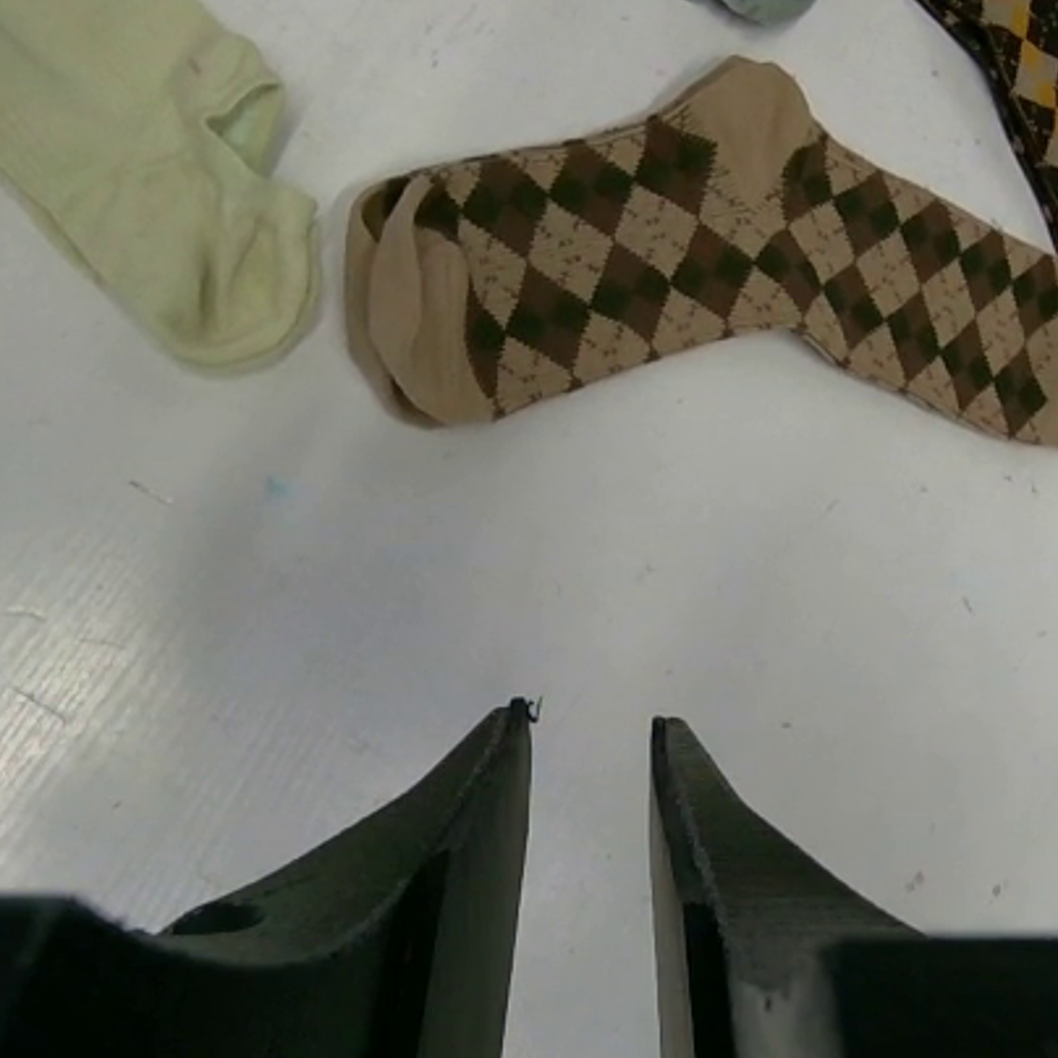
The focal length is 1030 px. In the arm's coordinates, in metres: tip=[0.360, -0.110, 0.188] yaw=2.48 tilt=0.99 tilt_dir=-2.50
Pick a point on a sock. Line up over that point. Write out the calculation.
Sock: at (129, 116)
Going straight down, the gripper lands at: (398, 701)
Gap right in the image ≈ -0.079 m
Gap up in the image ≈ 0.157 m
Image right, in the arm's axes = (cos(yaw), sin(yaw)) = (cos(2.48), sin(2.48)) = (-0.789, 0.614)
Image up, in the arm's axes = (-sin(yaw), cos(yaw)) = (-0.614, -0.789)
Move = gap right · image right + gap up · image up = -0.079 · (-0.789, 0.614) + 0.157 · (-0.614, -0.789) = (-0.034, -0.172) m
Target = tip + move = (0.360, -0.110) + (-0.034, -0.172) = (0.326, -0.282) m
Length of the move = √((-0.034)² + (-0.172)²) = 0.175 m
Lined up already (within 0.02 m)? 0.175 ≥ 0.02, so no
